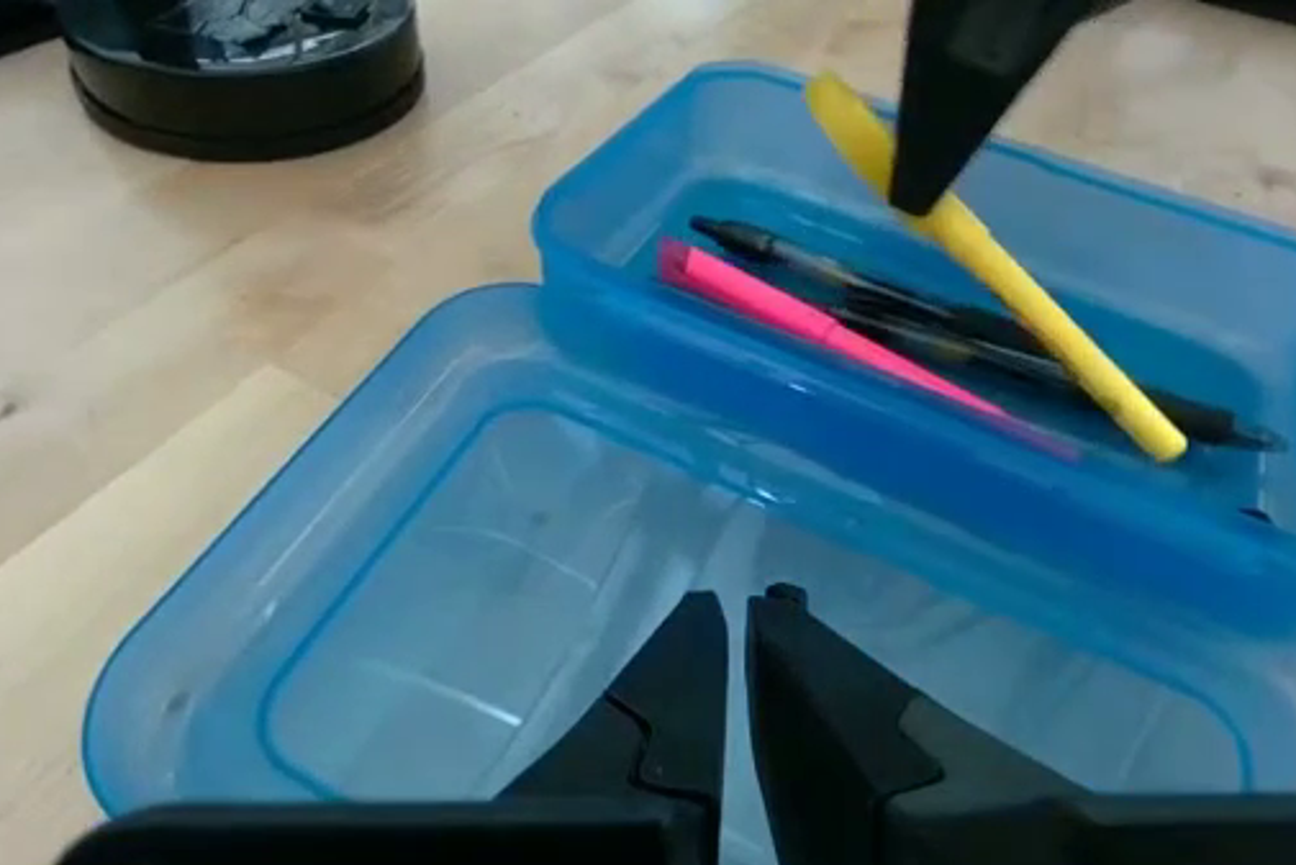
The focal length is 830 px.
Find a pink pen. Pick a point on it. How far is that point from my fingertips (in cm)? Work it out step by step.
Where the fingertips would meet: at (725, 618), depth ≈ 11.0 cm
Pink pen: at (809, 314), depth ≈ 24.9 cm
Forward = object depth - fingertip depth = 24.9 - 11.0 = 13.9 cm
Right of the fingertips ≈ 3.8 cm
Down from the fingertips ≈ -6.7 cm
Straight-line distance = sqrt(forward^2 + right^2 + down^2) = sqrt(13.9^2 + 3.8^2 + (-6.7)^2) = 15.9 cm
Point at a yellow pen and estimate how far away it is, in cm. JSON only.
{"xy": [1007, 273], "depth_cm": 21.4}
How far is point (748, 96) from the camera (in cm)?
30.1
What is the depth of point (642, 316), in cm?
21.3
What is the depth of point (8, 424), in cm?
21.6
